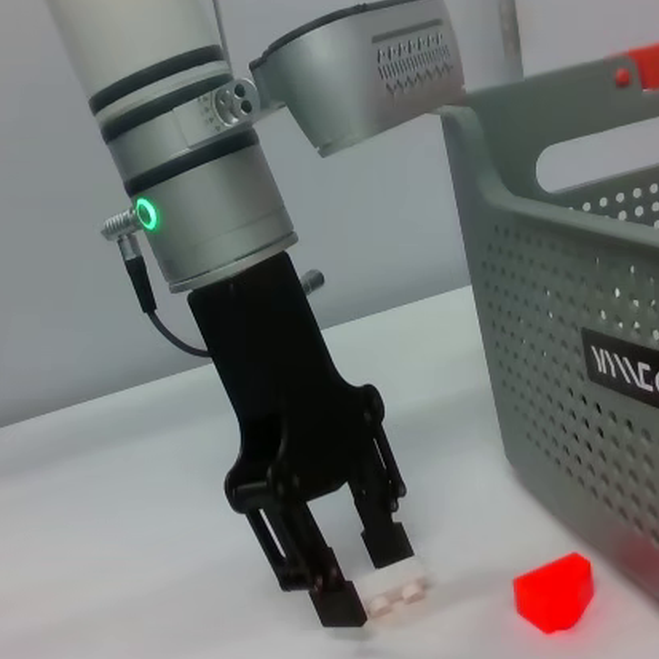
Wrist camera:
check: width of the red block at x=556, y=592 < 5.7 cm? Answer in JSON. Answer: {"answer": true}
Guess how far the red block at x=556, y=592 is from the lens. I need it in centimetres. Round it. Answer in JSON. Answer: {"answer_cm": 39}
